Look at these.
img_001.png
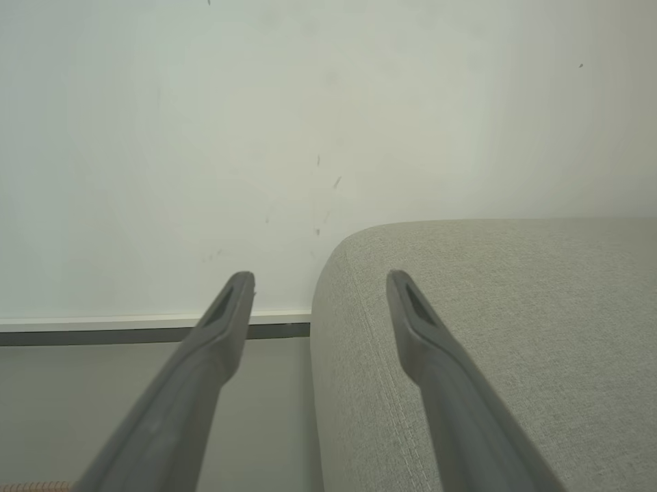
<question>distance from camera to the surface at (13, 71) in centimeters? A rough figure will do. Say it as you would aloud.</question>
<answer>forty-four centimetres</answer>
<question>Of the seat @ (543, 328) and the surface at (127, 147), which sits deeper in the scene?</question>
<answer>the surface at (127, 147)</answer>
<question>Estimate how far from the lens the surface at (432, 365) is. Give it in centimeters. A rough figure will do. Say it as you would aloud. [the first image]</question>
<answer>seven centimetres</answer>
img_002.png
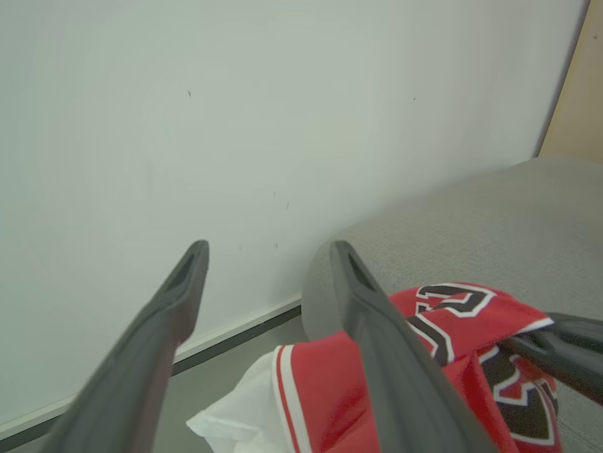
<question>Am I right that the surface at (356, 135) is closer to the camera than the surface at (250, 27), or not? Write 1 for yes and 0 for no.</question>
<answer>0</answer>
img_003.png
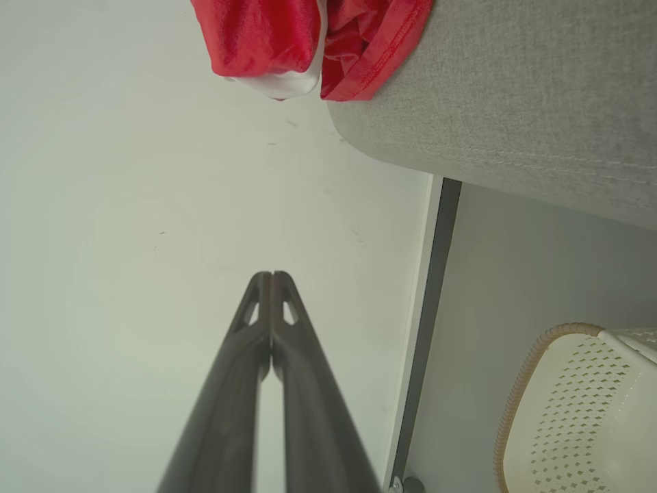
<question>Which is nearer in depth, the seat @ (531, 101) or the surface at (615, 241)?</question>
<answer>the seat @ (531, 101)</answer>
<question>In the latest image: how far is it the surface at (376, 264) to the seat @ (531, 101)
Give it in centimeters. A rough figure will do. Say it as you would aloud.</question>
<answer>fifty-seven centimetres</answer>
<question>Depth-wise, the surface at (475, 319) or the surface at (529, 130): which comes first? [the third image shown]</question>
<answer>the surface at (529, 130)</answer>
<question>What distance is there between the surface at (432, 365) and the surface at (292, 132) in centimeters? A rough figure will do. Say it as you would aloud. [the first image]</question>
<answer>forty-nine centimetres</answer>
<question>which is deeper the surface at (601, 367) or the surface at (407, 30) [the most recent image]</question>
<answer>the surface at (601, 367)</answer>
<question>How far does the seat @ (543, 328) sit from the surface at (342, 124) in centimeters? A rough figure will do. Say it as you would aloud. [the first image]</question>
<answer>forty centimetres</answer>
